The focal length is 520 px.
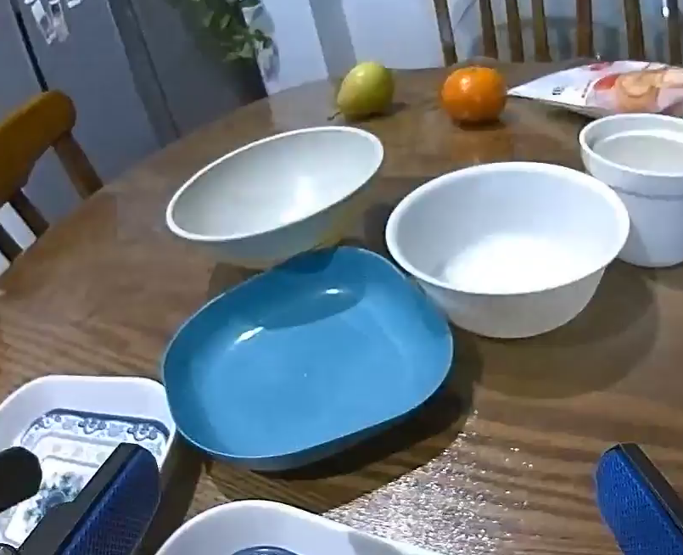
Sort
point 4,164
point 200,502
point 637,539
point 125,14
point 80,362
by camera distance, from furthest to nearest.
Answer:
1. point 125,14
2. point 4,164
3. point 80,362
4. point 200,502
5. point 637,539

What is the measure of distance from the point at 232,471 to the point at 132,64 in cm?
120.1

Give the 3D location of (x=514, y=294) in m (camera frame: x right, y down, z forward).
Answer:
(0.065, 0.006, 0.189)

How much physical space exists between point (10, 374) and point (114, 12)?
3.497 feet

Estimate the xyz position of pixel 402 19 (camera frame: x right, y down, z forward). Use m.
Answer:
(0.167, -0.751, 1.387)

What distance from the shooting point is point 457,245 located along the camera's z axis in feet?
0.928

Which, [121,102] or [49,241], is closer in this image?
[49,241]

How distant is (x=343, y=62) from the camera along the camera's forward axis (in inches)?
58.19

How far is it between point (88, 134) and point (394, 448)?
1.442 metres

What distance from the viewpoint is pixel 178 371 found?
25.3 centimetres

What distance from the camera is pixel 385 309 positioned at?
264mm

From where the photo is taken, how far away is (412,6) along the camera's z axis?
1345 millimetres

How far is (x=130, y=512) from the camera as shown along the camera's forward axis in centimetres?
9.1

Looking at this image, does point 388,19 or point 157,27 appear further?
point 388,19

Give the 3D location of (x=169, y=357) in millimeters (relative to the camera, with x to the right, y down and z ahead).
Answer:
(-88, 40, 255)

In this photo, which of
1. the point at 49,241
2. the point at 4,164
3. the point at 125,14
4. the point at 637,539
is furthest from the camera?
the point at 125,14

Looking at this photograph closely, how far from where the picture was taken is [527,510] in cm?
16.6

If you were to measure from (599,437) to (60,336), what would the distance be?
1.140ft

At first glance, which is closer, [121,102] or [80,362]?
[80,362]

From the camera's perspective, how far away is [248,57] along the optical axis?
4.827ft

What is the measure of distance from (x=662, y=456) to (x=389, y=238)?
15.2cm

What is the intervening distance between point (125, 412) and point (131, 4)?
119.1 centimetres

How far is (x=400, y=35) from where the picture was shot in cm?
142.0
